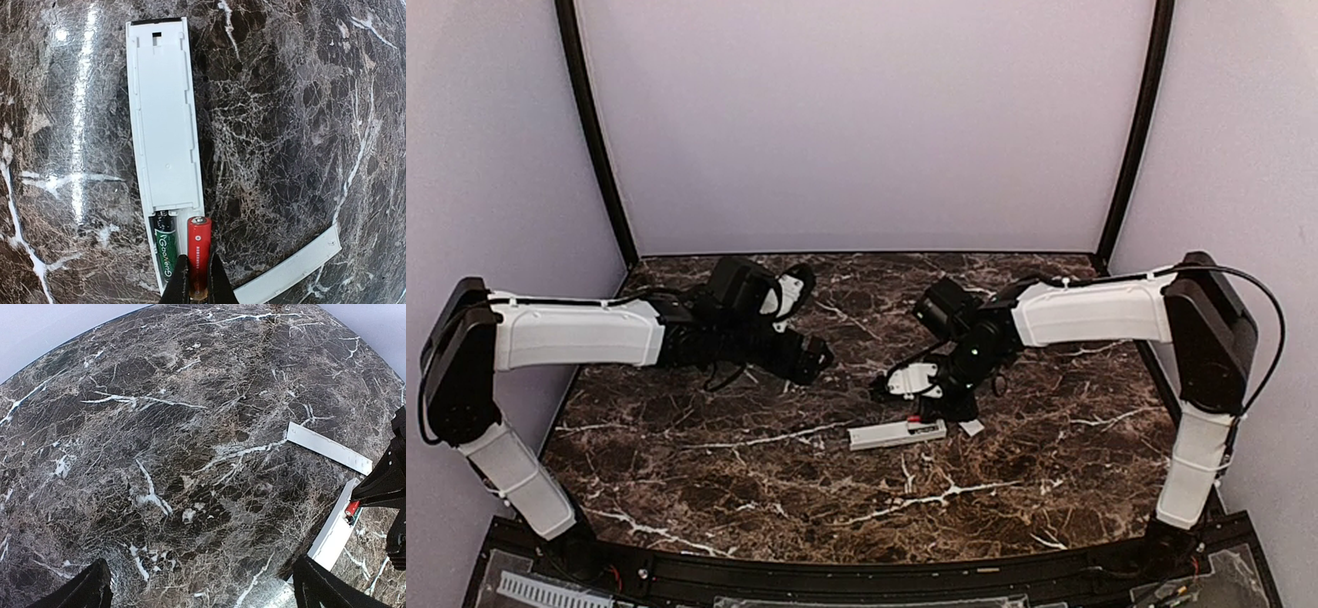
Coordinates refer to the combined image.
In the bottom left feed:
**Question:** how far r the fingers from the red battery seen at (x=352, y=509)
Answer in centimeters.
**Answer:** roughly 20.2 centimeters

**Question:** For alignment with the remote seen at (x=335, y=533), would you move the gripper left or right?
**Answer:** That's right.

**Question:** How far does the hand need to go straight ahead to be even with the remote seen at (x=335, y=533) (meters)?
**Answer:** That'd be 0.079 meters.

